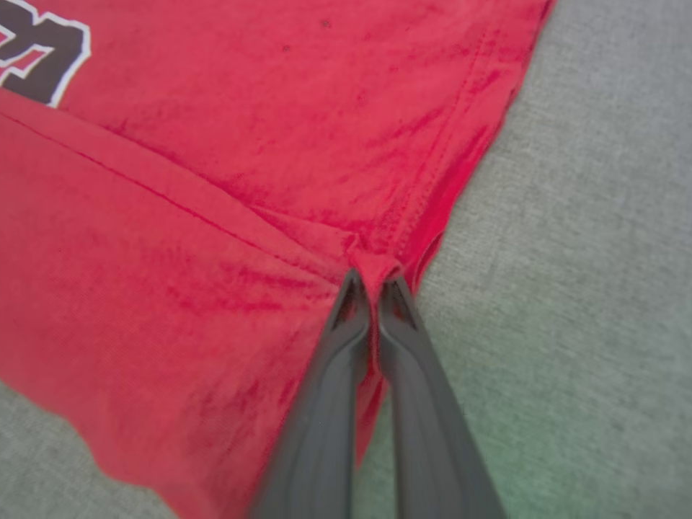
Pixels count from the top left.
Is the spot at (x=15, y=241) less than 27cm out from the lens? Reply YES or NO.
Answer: YES
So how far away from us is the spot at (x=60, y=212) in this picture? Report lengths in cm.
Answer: 11.6cm from the camera.
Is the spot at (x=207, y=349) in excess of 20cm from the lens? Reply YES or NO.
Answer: NO
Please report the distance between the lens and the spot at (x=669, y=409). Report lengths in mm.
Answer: Estimated at 90mm.
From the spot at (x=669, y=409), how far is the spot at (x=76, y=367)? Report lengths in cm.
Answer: It comes to 16.7cm.
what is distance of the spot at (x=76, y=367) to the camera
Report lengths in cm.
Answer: I'd estimate 10.4cm.
